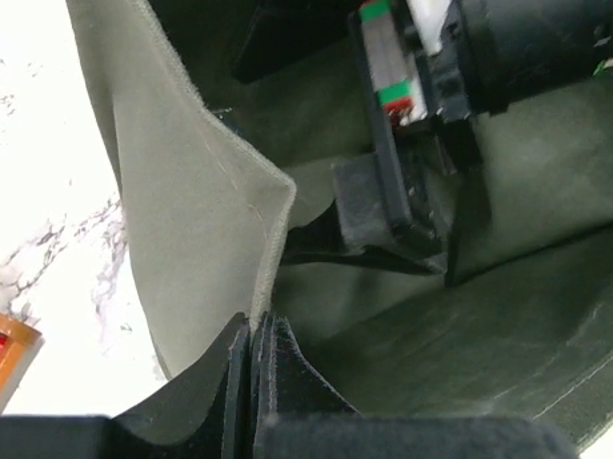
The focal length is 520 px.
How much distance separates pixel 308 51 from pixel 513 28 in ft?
0.406

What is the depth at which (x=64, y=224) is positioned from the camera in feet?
1.285

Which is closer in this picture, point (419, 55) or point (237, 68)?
point (419, 55)

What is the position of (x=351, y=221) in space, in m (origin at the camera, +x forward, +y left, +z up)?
(0.131, -0.011, 0.002)

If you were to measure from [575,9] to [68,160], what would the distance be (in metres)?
0.373

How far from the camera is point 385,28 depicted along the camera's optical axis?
0.439 feet

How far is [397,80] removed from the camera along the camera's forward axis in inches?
5.12

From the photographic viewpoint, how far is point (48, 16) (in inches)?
17.89

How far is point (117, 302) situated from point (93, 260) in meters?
0.038

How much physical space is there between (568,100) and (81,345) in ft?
1.109

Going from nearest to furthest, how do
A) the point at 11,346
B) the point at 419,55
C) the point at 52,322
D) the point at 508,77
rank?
the point at 419,55
the point at 508,77
the point at 11,346
the point at 52,322

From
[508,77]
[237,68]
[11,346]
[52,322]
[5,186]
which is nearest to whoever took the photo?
[508,77]

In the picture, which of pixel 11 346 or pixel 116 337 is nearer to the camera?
pixel 11 346

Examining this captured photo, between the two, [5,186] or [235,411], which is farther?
[5,186]

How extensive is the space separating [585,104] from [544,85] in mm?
116

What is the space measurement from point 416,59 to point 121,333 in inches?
12.22

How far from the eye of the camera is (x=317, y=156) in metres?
0.419

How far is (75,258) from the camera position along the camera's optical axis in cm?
38.4

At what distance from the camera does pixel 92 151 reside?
0.417 metres

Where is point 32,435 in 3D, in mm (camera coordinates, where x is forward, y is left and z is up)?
(31, 17, -13)

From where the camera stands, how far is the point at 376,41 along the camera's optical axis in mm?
133

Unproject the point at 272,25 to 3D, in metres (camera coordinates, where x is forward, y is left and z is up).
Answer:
(0.230, 0.015, 0.088)

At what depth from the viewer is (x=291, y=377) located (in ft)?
0.307
